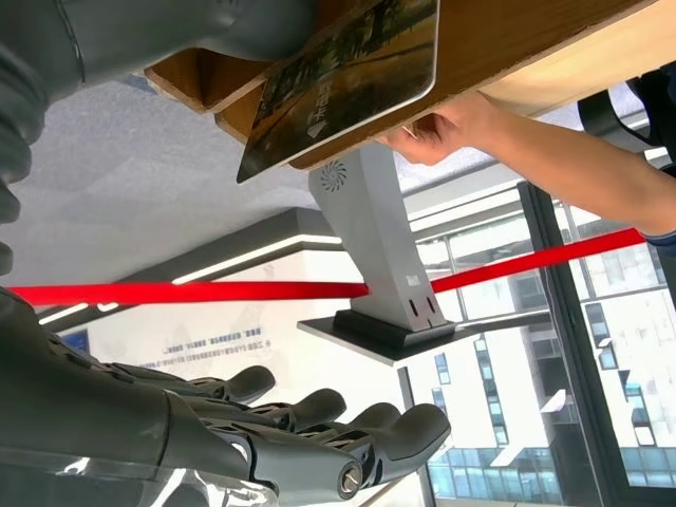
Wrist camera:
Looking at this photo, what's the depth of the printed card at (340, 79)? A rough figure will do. 10 centimeters.
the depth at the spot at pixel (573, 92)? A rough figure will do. 48 centimeters.
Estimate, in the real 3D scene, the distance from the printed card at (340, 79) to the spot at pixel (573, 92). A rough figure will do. 47 centimeters.
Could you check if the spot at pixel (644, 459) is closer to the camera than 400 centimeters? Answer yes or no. Yes.
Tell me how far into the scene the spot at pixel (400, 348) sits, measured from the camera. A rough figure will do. 104 centimeters.
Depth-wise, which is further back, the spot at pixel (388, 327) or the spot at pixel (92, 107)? The spot at pixel (92, 107).
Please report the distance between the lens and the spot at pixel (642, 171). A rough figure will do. 51 centimeters.
